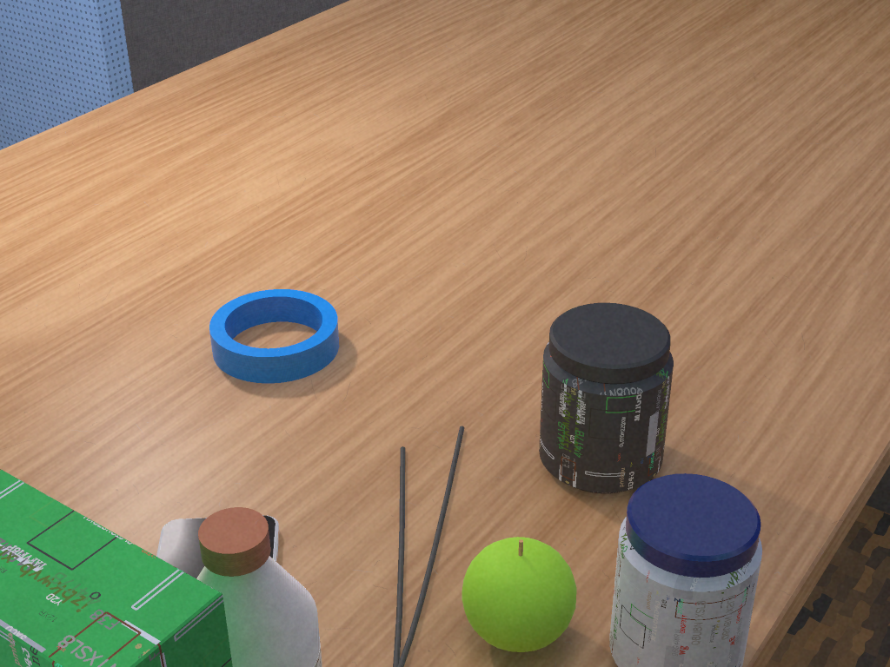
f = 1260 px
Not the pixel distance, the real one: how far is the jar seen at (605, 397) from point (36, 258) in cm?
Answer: 57.5 cm
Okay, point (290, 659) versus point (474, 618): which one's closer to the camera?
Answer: Point (290, 659)
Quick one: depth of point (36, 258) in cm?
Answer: 111.4 cm
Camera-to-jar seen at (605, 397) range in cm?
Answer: 78.9 cm
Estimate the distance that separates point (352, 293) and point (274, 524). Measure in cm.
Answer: 30.1 cm
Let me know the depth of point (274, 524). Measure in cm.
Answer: 80.3 cm
